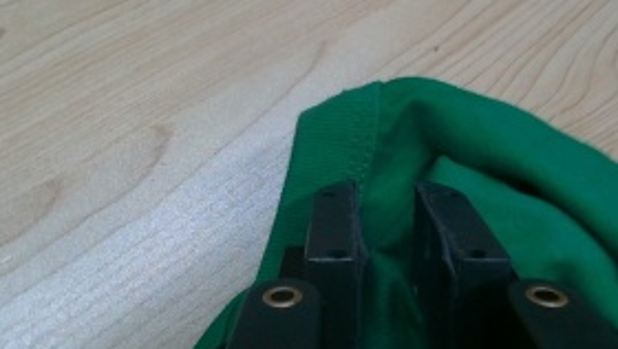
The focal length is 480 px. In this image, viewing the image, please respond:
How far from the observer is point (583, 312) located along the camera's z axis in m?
0.06

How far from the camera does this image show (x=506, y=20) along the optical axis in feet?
0.64

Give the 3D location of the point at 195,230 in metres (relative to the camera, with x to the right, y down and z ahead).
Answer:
(-0.032, 0.016, 0.136)

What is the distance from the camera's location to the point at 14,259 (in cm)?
12.6

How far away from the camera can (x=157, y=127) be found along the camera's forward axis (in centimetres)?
14.9

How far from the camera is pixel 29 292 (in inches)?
4.82

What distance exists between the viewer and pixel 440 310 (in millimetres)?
81

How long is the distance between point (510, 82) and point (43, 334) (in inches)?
6.73

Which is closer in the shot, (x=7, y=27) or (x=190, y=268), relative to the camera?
(x=190, y=268)

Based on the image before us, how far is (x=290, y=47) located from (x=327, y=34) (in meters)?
0.02

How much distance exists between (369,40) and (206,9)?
59 millimetres

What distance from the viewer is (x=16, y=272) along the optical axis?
0.408 ft

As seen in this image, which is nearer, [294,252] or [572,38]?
[294,252]

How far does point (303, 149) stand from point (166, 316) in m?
0.06

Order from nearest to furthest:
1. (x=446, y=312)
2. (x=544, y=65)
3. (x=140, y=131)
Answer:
(x=446, y=312)
(x=140, y=131)
(x=544, y=65)

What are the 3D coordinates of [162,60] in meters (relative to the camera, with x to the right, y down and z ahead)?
(-0.047, -0.037, 0.161)

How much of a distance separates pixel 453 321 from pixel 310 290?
0.02m

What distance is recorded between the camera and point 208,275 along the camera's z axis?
131mm

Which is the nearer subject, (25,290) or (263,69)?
(25,290)

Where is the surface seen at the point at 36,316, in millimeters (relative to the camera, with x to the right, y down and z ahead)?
(-67, 35, 120)

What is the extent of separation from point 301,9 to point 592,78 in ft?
0.39

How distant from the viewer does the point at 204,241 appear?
135mm

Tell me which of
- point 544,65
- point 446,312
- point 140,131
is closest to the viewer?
point 446,312
